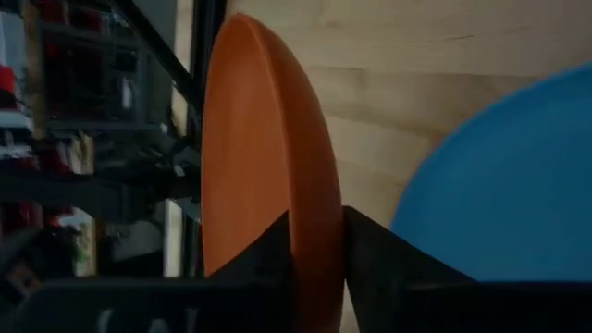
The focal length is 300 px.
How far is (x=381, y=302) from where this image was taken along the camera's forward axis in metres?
0.069

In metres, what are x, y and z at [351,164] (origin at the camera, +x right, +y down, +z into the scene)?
(0.054, -0.005, 0.304)

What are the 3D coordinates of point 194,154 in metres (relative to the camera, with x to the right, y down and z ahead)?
(-0.178, -0.025, 0.516)

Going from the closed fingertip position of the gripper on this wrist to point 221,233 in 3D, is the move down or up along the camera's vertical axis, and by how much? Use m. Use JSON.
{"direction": "down", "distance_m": 0.026}

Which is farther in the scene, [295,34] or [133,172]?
[133,172]

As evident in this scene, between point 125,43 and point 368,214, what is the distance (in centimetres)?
285.5

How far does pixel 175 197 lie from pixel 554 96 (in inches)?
19.59

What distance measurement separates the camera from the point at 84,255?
8.530 ft

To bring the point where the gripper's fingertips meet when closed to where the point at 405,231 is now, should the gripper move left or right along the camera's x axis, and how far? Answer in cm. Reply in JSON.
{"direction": "right", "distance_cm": 4.9}

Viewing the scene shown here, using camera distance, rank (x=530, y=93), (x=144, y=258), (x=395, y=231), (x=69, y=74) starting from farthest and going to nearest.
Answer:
1. (x=144, y=258)
2. (x=69, y=74)
3. (x=395, y=231)
4. (x=530, y=93)

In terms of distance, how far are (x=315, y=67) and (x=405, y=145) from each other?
136 mm

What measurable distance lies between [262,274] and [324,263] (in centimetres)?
2.4

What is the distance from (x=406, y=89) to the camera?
0.255m

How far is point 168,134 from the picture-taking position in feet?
1.988

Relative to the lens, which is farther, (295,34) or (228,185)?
(295,34)

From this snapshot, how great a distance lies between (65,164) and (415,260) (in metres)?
3.492

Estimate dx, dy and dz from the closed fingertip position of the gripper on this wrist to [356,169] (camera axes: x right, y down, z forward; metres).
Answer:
(0.048, -0.019, 0.190)

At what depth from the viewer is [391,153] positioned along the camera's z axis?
0.270m

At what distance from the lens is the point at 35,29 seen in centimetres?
172.6

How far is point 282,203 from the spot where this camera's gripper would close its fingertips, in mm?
44

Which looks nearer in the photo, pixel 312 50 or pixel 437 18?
pixel 437 18

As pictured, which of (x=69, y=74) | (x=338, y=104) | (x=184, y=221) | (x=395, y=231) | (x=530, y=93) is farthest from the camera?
(x=69, y=74)

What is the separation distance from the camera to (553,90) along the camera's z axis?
123 millimetres

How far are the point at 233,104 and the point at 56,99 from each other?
2.834m

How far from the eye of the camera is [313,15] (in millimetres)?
325

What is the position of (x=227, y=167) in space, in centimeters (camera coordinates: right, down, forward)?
(-5.1, -0.1, 21.4)

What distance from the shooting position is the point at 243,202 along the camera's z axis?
193mm
